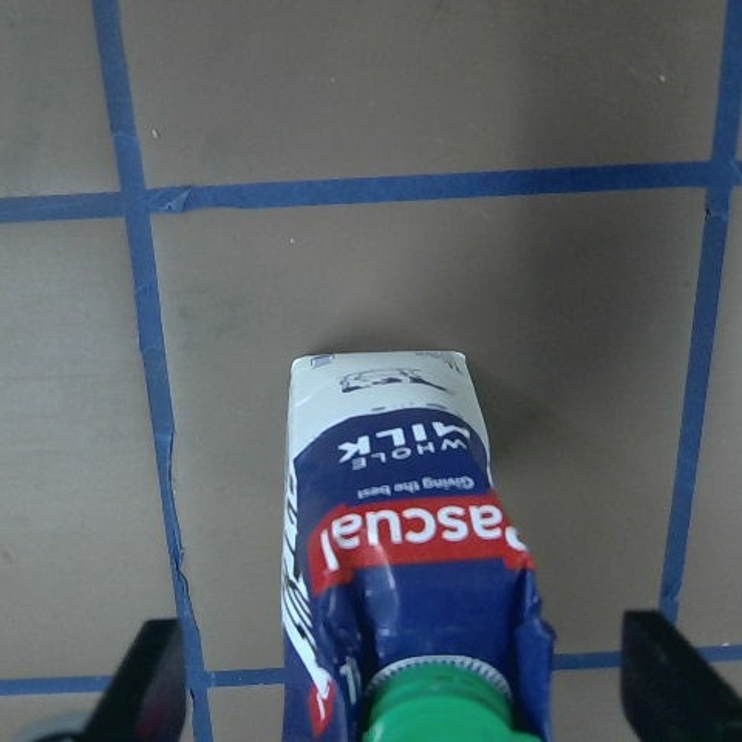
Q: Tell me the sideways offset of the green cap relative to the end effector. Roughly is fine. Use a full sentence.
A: Lining my fingers up with the green cap takes a sideways move of 4mm right.
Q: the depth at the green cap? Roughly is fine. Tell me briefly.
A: The green cap lies at roughly 136mm from the camera.
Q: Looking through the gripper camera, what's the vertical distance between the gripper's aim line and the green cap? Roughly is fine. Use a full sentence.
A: Measured in the wrist cam image, the green cap's vertical distance from the end effector's aim line is 2mm down.
